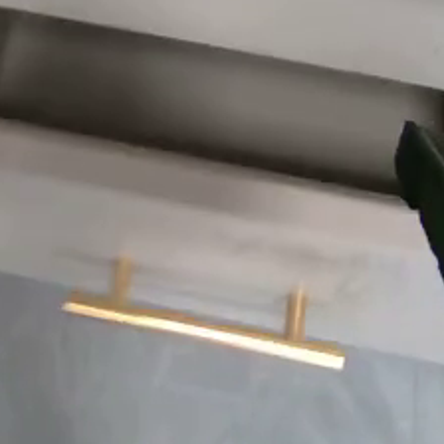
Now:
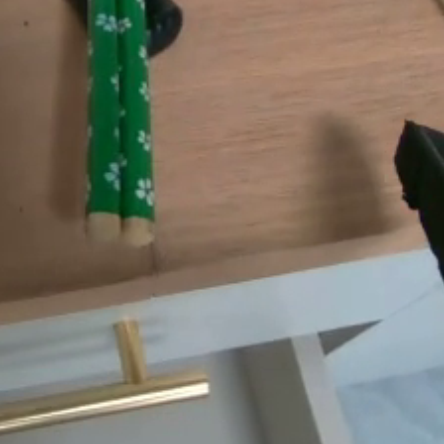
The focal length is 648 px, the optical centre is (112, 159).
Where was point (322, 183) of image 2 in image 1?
out of view
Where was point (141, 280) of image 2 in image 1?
moved
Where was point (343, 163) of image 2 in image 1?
out of view
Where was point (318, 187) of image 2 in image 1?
out of view
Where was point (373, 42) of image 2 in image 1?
out of view
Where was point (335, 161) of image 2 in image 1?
out of view
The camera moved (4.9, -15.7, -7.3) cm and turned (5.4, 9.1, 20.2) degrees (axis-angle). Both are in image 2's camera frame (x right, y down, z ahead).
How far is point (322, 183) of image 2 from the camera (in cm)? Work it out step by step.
In image 1: out of view, so can't triangulate
Depth ≈ 15.7 cm
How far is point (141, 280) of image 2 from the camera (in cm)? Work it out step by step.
In image 1: it moved, so can't triangulate
Depth ≈ 14.6 cm
